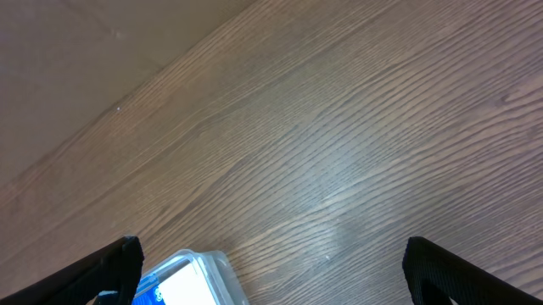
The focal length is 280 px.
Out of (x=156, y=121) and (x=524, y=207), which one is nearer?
(x=524, y=207)

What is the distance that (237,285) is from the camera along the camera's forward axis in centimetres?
40.5

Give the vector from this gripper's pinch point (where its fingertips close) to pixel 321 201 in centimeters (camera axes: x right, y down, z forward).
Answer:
(7.6, 3.7, 30.4)

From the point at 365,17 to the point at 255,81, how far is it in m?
0.201

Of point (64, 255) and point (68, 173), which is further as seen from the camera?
point (68, 173)

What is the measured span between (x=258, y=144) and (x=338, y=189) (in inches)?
5.66

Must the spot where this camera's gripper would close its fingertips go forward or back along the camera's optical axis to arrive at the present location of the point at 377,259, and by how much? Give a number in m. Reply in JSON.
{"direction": "forward", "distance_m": 0.266}

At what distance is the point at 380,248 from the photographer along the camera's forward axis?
0.362m

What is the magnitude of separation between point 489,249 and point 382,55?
291mm

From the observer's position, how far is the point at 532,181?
32.5 cm

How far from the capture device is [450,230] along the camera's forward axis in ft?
1.121

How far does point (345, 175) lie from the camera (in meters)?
0.395

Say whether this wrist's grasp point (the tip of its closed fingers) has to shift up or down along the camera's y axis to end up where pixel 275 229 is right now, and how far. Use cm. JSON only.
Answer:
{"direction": "down", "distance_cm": 8.2}

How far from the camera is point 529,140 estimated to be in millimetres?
333

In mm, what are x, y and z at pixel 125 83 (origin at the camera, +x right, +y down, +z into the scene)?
(-284, -134, 540)

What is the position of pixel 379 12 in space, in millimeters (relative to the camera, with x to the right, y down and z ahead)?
(172, -217, 425)

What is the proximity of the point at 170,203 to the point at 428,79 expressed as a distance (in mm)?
451

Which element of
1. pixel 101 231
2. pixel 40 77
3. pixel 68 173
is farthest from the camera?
pixel 68 173

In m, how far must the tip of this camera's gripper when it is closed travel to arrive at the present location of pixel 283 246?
0.326

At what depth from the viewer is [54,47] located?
0.419m

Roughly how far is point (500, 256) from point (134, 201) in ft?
1.815

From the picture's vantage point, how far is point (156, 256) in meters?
0.468

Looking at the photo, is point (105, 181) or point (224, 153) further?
point (105, 181)

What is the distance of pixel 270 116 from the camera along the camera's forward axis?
17.75 inches

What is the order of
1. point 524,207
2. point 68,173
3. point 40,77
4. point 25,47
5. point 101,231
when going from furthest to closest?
point 68,173
point 101,231
point 40,77
point 25,47
point 524,207

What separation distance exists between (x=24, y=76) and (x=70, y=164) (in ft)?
0.673

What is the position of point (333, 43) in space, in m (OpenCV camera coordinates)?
(0.104, -0.173, 0.439)
